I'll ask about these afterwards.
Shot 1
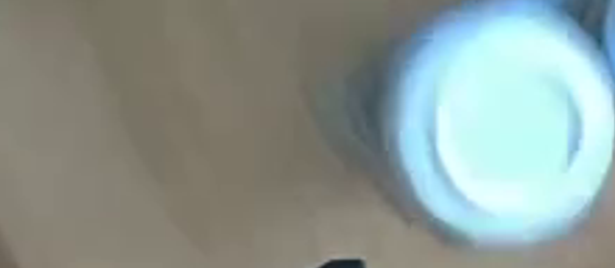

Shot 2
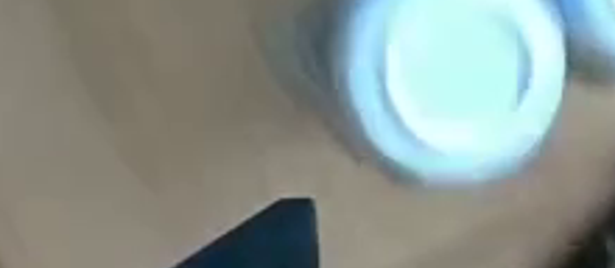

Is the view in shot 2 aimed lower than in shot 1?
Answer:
Yes
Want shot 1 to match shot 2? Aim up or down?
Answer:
Down
